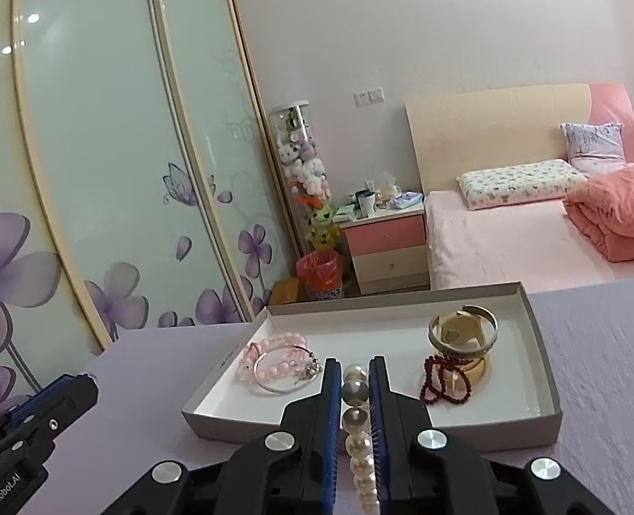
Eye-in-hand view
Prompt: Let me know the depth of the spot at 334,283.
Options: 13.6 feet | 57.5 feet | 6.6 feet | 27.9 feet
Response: 6.6 feet

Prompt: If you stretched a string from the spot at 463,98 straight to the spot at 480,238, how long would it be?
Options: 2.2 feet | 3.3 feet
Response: 3.3 feet

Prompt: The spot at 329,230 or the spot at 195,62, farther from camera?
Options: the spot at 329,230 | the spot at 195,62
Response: the spot at 329,230

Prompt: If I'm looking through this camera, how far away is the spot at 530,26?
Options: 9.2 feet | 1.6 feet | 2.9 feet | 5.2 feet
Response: 5.2 feet

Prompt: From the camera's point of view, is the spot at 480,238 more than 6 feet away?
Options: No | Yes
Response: No

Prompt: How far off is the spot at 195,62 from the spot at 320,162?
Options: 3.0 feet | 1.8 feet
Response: 3.0 feet

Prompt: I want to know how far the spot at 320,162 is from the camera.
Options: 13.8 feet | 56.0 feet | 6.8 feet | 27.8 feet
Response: 6.8 feet

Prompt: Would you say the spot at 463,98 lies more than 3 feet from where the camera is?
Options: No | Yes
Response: Yes

